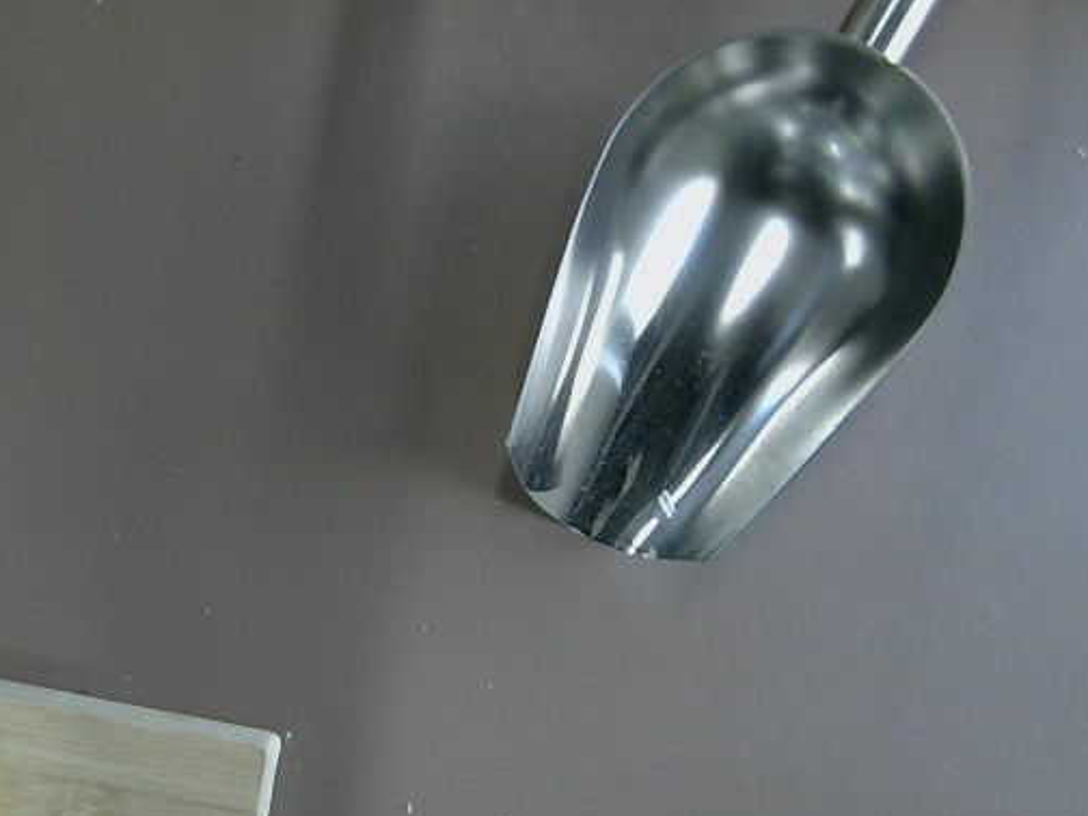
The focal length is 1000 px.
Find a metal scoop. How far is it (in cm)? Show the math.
Position in the image: (767, 242)
Edge pixels: (594, 174), (925, 316)
Apparent size = √((925 - 594)² + (316 - 174)²) = 360 px
Actual size ≈ 9.6 cm
Distance = focal length × actual size / apparent size = 1000 × 9.6 / 360 = 26.7 cm
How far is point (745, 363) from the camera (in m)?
0.276
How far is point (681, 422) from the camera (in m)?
0.280
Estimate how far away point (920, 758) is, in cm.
30.5
